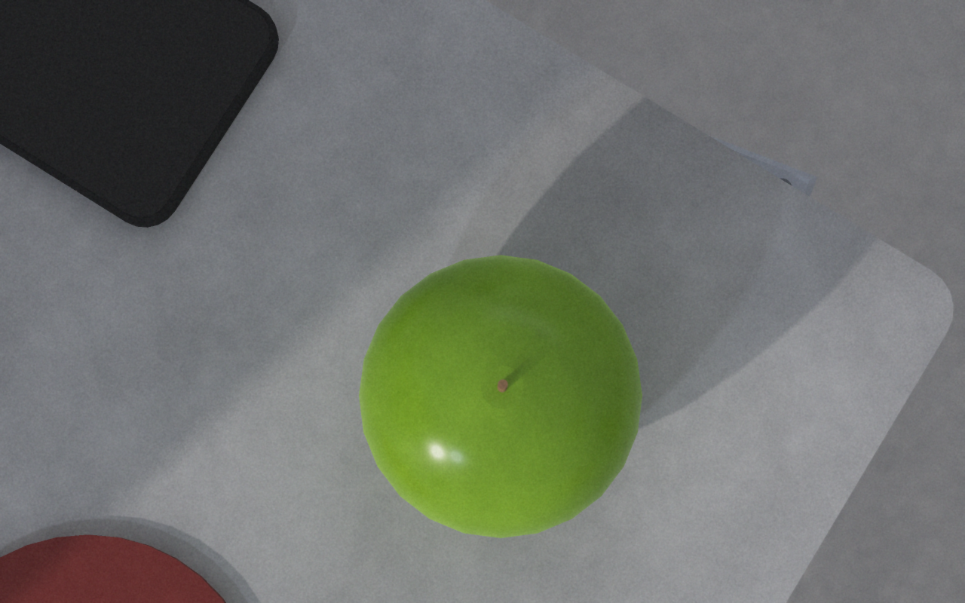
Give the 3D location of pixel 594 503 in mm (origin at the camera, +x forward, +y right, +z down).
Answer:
(581, 32, 58)

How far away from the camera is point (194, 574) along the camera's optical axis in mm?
574

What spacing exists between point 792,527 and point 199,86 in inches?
8.35

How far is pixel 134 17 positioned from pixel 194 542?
0.152 metres

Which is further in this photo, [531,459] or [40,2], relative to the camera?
[40,2]

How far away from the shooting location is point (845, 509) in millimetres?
1213

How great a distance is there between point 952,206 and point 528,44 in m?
0.693

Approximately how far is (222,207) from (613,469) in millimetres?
143

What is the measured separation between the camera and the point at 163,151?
22.97 inches

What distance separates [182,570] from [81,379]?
0.062 metres

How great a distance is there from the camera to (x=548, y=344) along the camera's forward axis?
51.8 centimetres

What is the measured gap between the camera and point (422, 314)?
0.527m

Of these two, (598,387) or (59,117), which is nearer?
(598,387)

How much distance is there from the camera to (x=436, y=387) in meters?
0.517

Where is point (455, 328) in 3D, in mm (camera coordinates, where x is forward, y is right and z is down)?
(520, -7, 7)

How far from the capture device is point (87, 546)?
575 millimetres

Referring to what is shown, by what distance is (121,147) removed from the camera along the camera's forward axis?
0.584 metres

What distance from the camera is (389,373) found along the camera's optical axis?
20.72 inches

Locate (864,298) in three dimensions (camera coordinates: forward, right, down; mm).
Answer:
(588, 110, -1)

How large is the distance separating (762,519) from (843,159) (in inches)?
27.06
